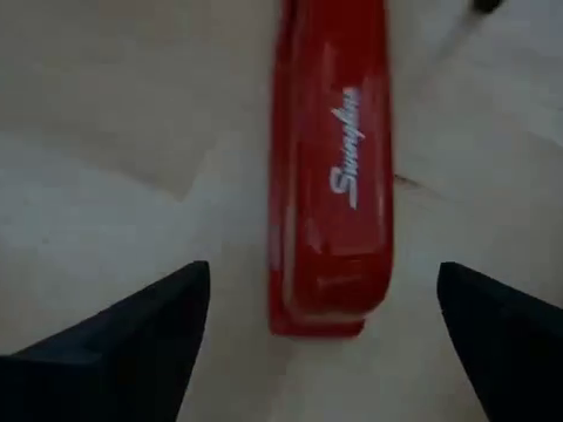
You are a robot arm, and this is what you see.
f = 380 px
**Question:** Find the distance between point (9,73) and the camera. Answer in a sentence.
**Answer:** Measured from the camera, point (9,73) is 15.3 cm away.

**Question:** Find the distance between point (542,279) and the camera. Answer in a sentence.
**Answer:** Measured from the camera, point (542,279) is 13.1 cm away.

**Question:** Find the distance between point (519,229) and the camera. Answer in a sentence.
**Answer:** Measured from the camera, point (519,229) is 13.5 cm away.

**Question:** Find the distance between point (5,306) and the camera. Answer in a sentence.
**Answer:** Measured from the camera, point (5,306) is 13.1 cm away.

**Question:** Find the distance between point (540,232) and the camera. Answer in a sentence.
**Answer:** Measured from the camera, point (540,232) is 13.5 cm away.

